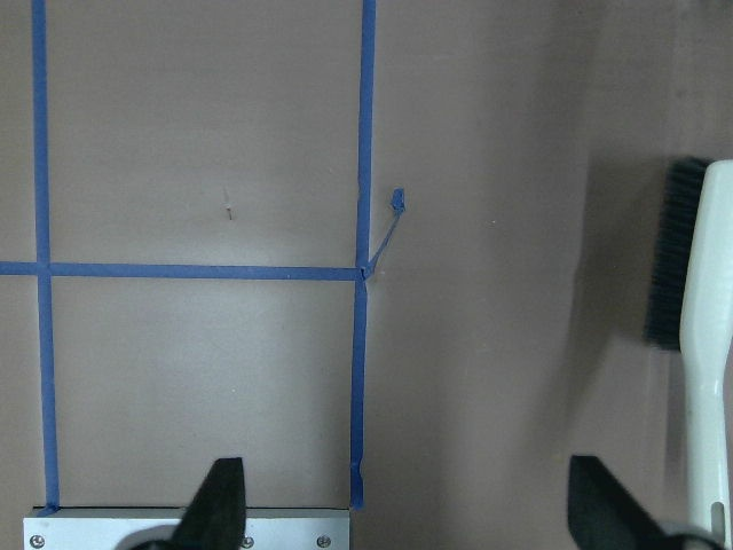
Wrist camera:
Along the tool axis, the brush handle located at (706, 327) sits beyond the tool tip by 214 millimeters.
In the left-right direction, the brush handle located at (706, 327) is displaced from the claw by 222 millimeters right.
